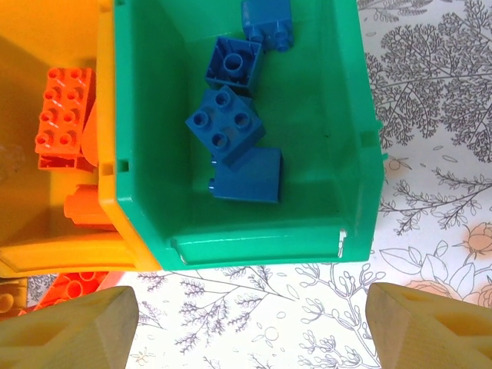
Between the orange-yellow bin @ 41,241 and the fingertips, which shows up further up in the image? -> the orange-yellow bin @ 41,241
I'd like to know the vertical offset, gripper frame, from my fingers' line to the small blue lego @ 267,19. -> up by 8.6 cm
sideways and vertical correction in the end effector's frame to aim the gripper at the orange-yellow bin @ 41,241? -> left by 13.5 cm; down by 4.4 cm
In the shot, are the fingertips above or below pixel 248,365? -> above
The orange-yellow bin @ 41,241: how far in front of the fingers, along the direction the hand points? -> 9.1 cm
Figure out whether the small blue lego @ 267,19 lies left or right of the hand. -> right
